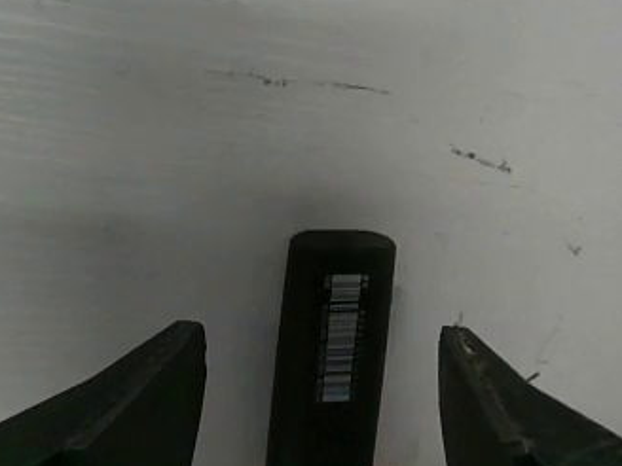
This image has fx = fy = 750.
1. What's the distance from my viewpoint to the spot at pixel x=378, y=368 in cm? Just the number.
17.3
2. Depth estimate for the spot at pixel x=323, y=353, please. I need it in cm. Just the number.
16.6
3. Checking: how far is the spot at pixel x=552, y=338 from my camera right now in cm? Just the number.
19.5
